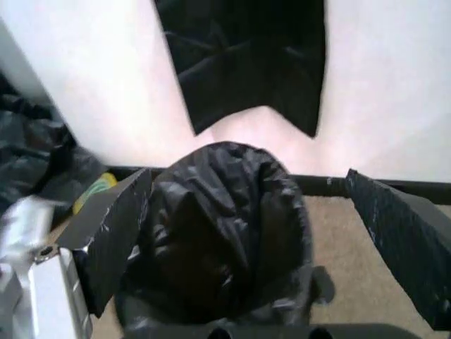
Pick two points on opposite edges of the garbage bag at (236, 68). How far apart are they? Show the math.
True span ≈ 26.2 cm
Opposite edges: (175, 68), (323, 68)
Apparent span = 323 − 175 = 148 px
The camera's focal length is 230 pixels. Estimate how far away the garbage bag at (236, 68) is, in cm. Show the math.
Distance from the camera = focal length × true span ÷ apparent span = 230 × 26.2 ÷ 148 = 40.7 cm
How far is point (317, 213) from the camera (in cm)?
59.0
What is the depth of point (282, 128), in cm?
53.9
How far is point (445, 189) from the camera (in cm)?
51.6
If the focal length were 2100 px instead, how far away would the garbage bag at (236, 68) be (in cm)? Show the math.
Distance from the camera = focal length × true span ÷ apparent span = 2100 × 26.2 ÷ 148 = 371.8 cm
